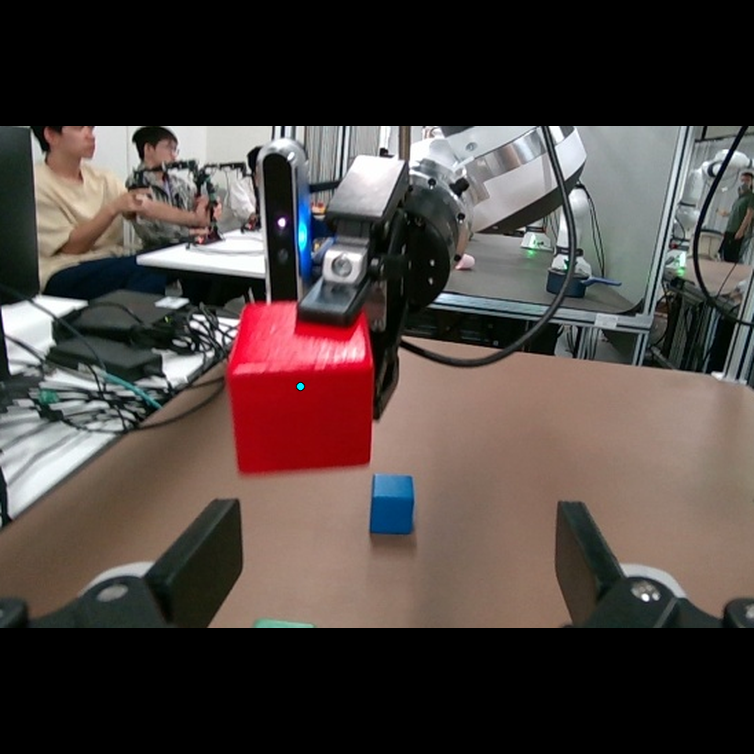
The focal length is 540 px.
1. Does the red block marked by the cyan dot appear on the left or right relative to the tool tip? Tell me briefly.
Left, as far as I can tell.
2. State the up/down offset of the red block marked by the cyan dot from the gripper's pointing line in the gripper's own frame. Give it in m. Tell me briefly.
I'd say 0.018 m up.
